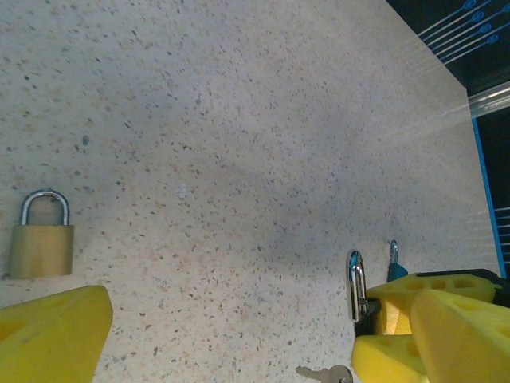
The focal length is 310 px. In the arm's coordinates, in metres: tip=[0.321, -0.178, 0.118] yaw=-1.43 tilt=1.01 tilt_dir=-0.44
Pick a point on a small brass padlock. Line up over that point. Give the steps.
Small brass padlock: at (41, 247)
Spot straight below the gripper: (134, 297)
Error right in the picture ≈ -0.049 m
Error up in the picture ≈ 0.022 m
Picture right, in the arm's axes = (cos(yaw), sin(yaw)) = (cos(-1.43), sin(-1.43)) = (0.140, -0.990)
Picture up, in the arm's axes = (-sin(yaw), cos(yaw)) = (0.990, 0.140)
Move = error right × picture right + error up × picture up = -0.049 × (0.140, -0.990) + 0.022 × (0.990, 0.140) = (0.015, 0.052) m
Goal = tip + move = (0.321, -0.178) + (0.015, 0.052) = (0.336, -0.126) m
Distance to move = √(0.015² + 0.052²) = 0.054 m
Already lined up (within 0.02 m)? 0.054 ≥ 0.02, so no
